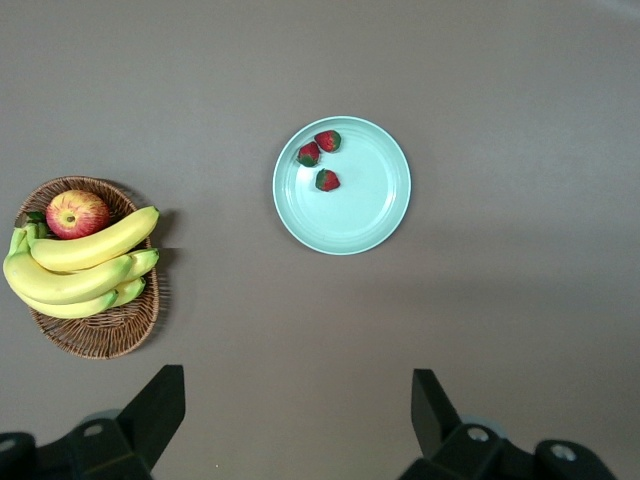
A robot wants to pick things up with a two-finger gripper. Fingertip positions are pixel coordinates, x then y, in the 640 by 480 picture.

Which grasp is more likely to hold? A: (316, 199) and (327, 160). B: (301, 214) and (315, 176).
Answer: A

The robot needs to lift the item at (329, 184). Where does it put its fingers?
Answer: [[319, 197], [331, 164]]

